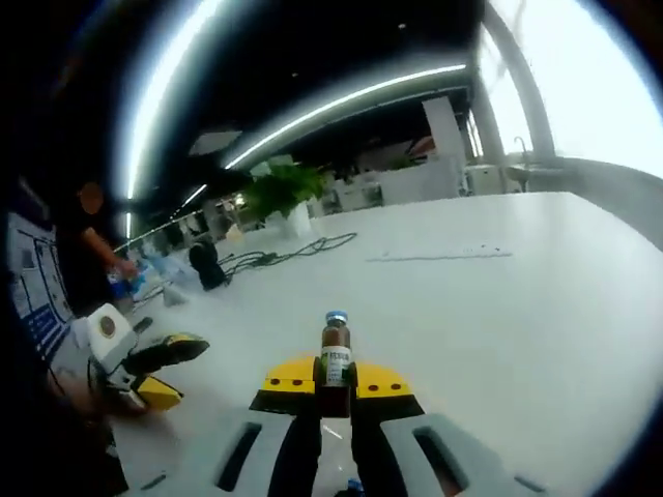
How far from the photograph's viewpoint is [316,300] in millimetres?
347

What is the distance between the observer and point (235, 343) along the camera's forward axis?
11.00 inches

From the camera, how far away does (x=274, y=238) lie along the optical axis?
0.97m

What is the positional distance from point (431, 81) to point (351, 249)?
4069 millimetres

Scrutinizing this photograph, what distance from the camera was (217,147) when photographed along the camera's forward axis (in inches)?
128.38

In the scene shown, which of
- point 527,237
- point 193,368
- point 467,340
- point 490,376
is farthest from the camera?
point 527,237

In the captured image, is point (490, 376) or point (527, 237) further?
point (527, 237)

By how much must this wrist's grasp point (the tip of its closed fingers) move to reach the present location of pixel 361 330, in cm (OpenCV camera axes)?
(1.0, 3.5, 12.3)

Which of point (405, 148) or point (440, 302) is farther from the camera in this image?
point (405, 148)

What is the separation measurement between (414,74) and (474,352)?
4103 millimetres

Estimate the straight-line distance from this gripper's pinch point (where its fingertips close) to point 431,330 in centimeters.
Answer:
12.4

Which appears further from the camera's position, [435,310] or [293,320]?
[293,320]

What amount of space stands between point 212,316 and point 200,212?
5187mm

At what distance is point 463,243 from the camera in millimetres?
393

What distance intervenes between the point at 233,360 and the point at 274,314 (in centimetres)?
11.2

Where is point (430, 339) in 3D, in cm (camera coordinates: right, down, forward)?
(9.0, 8.8, 20.4)

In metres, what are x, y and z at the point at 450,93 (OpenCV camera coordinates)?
(2.072, -3.138, 3.033)

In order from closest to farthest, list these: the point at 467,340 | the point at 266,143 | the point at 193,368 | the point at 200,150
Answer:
the point at 467,340, the point at 193,368, the point at 200,150, the point at 266,143

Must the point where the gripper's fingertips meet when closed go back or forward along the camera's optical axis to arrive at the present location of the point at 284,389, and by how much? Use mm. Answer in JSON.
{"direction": "back", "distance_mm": 54}

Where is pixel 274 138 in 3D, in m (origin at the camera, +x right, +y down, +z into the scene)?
(-1.358, -2.279, 3.701)

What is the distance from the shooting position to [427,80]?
2712mm

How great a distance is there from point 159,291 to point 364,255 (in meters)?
0.88

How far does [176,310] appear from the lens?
45.8 centimetres

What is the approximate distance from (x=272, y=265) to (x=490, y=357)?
1.811 feet

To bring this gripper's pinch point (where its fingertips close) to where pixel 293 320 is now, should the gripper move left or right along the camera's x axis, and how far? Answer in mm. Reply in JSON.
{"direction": "left", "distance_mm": 85}

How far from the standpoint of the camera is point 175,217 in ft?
13.45

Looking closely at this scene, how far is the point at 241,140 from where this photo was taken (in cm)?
340.8
